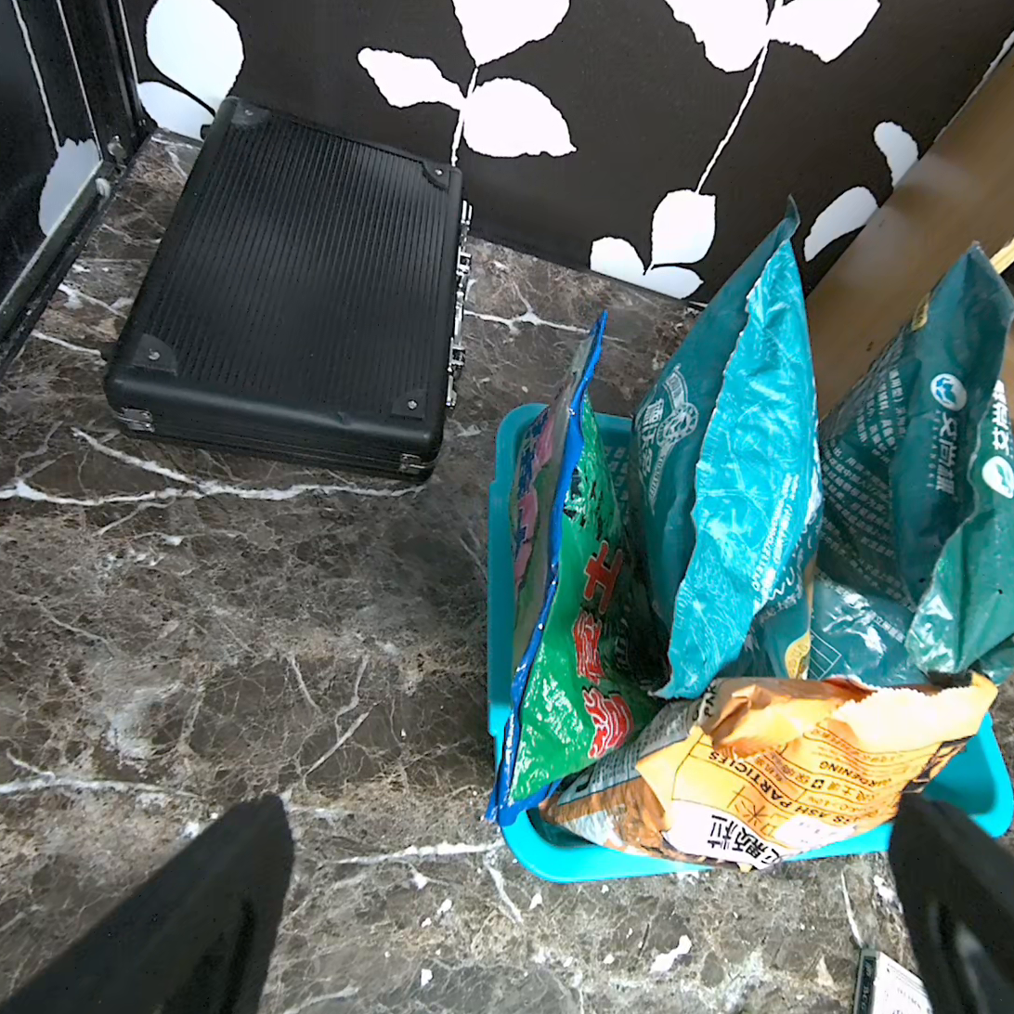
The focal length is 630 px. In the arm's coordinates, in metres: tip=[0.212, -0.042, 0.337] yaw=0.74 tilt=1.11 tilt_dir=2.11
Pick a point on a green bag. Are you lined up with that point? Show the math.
Green bag: pixel (929, 586)
Spot straight below the gripper: (381, 902)
Gap right in the image ≈ 0.175 m
Gap up in the image ≈ 0.097 m
Image right, in the arm's axes = (cos(yaw), sin(yaw)) = (cos(0.74), sin(0.74)) = (0.738, 0.674)
Image up, in the arm's axes = (-sin(yaw), cos(yaw)) = (-0.674, 0.738)
Move = gap right × image right + gap up × image up = 0.175 × (0.738, 0.674) + 0.097 × (-0.674, 0.738) = (0.064, 0.190) m
Target = tip + move = (0.212, -0.042) + (0.064, 0.190) = (0.276, 0.148) m
Distance to move = √(0.064² + 0.190²) = 0.200 m
Lined up (within 0.02 m)? 0.200 ≥ 0.02, so no
